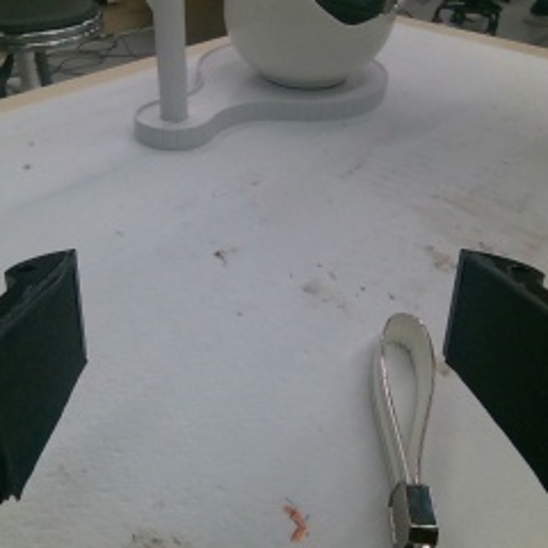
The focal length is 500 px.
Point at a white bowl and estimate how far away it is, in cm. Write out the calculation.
Pixel: (304, 49)
Edge pixels: (234, 44), (382, 44)
Size in the image = 382 − 234 = 148 px
Real size ≈ 11.3 cm
Distance from the camera = focal length × real size / size in the image = 500 × 11.3 / 148 = 38.2 cm
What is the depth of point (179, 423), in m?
0.188
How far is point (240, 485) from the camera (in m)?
0.170
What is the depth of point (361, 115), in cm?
40.1
